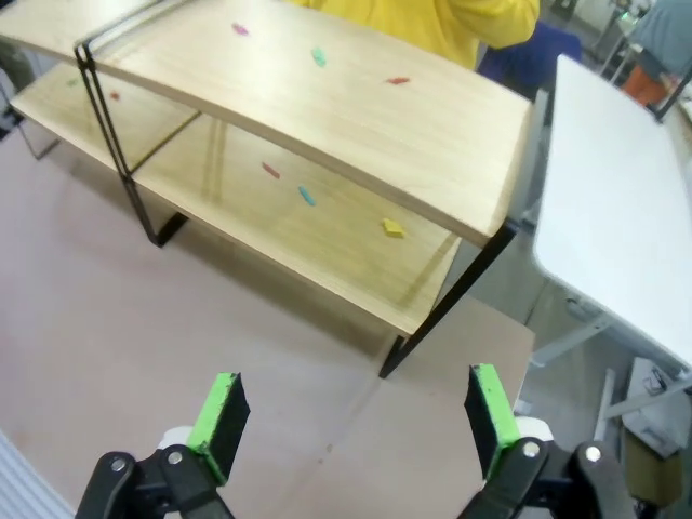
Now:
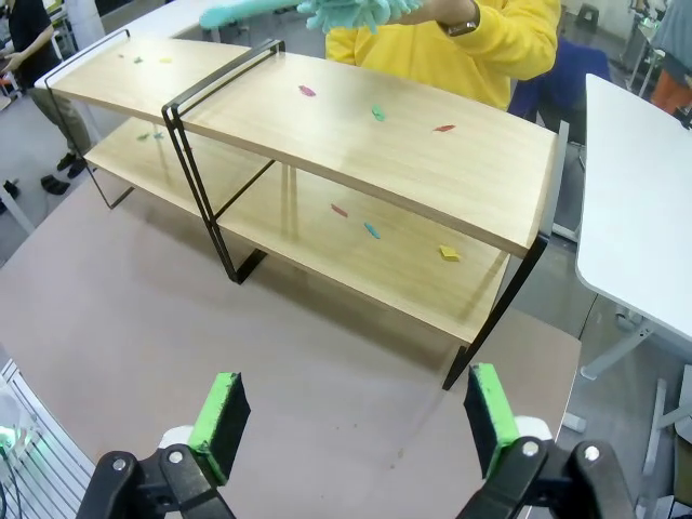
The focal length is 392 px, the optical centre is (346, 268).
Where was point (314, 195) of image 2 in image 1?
[243, 150]
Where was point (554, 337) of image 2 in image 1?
[504, 327]
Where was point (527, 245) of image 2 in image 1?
[489, 233]
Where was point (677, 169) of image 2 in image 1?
[646, 161]
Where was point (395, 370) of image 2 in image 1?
[325, 354]
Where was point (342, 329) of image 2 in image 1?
[269, 304]
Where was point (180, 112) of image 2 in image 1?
[92, 51]
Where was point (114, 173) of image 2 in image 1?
[34, 119]
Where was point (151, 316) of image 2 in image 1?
[67, 281]
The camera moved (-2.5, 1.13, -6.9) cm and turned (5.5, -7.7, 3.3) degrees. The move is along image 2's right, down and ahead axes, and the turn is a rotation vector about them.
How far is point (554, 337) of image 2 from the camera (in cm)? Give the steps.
Match in image 1: (504, 327)
Lens distortion: too large to triangulate
Depth by eye ≈ 60.5 cm
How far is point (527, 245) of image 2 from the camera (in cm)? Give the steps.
Match in image 1: (489, 233)
Lens distortion: too large to triangulate
Depth by eye ≈ 29.2 cm
